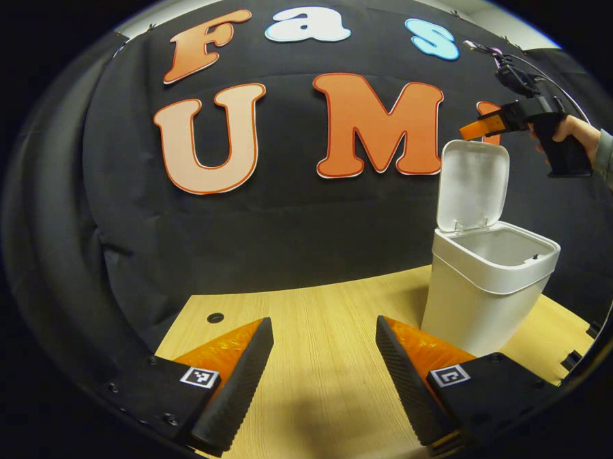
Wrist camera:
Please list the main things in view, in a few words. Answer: Table, white bin, letter cutouts, black curtain, grippers, hand
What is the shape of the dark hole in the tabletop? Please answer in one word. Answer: Round
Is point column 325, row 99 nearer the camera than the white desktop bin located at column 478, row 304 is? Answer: No
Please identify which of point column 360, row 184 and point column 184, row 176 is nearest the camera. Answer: point column 184, row 176
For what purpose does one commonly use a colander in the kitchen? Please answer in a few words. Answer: Draining water from food
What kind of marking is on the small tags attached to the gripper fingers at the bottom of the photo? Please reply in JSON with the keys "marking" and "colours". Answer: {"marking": "square fiducial marker", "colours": ["black", "white"]}
